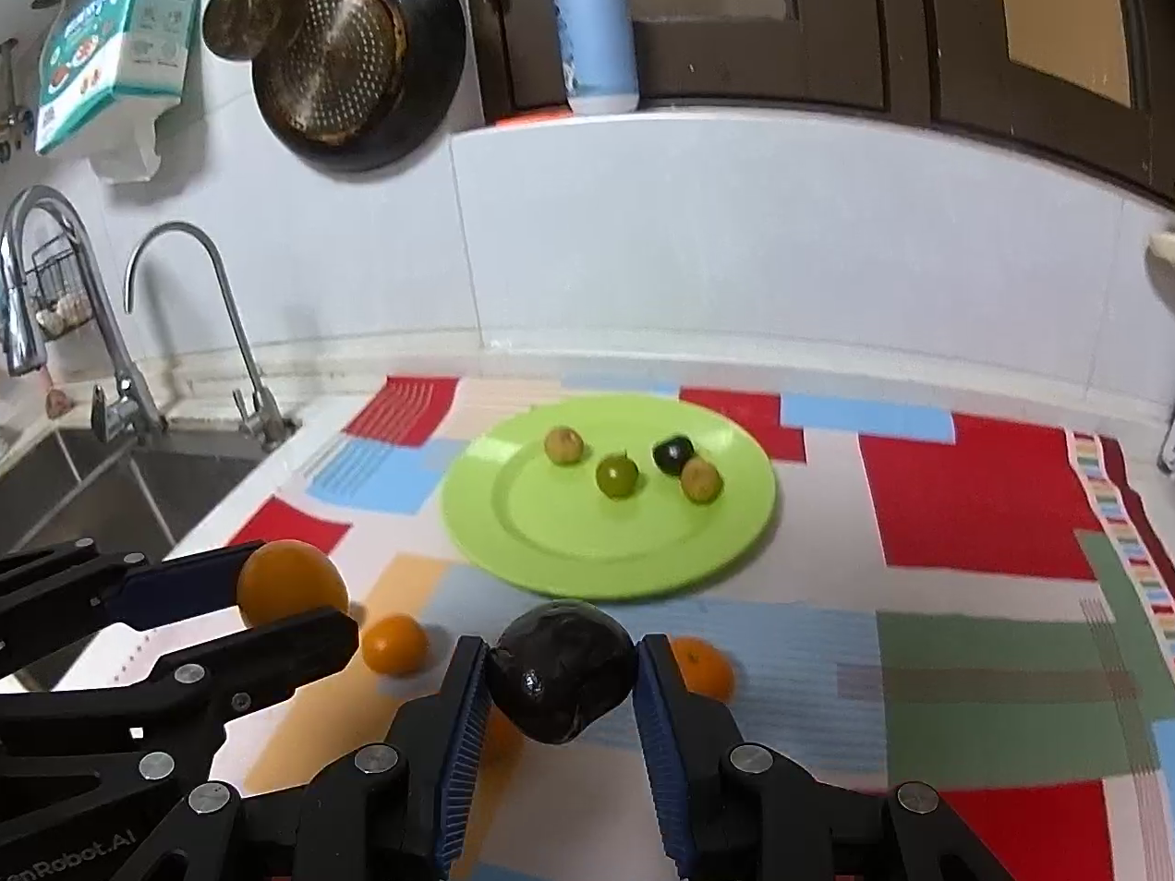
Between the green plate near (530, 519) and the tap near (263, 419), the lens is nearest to the green plate.
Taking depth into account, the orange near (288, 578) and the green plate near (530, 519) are 239 millimetres apart.
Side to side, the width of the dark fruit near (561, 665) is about 30 millimetres.
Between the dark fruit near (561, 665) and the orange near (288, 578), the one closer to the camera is the dark fruit.
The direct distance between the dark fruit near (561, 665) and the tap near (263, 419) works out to 531 millimetres.
